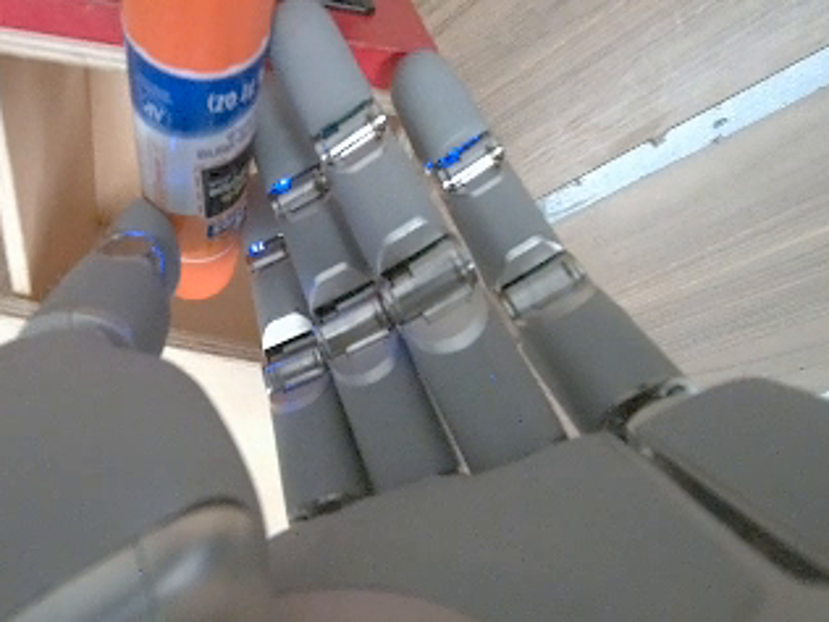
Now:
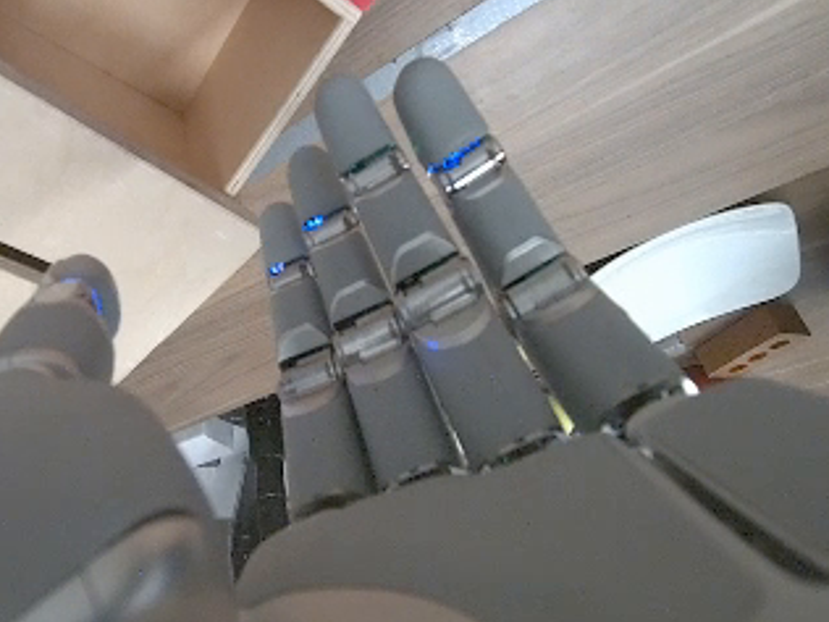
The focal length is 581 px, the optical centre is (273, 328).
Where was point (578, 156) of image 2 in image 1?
[736, 307]
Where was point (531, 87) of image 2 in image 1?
[678, 239]
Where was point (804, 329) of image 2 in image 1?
out of view
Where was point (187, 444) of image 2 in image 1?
hidden
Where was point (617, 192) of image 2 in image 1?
[787, 345]
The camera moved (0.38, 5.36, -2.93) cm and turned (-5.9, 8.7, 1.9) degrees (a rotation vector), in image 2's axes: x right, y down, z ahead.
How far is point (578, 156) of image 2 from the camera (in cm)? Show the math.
In image 1: (736, 307)
Lens distortion: small, but non-square pixels can throw off triangulation
Estimated depth ≈ 40.3 cm
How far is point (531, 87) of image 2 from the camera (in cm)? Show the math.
In image 1: (678, 239)
Lens distortion: small, but non-square pixels can throw off triangulation
Estimated depth ≈ 35.4 cm
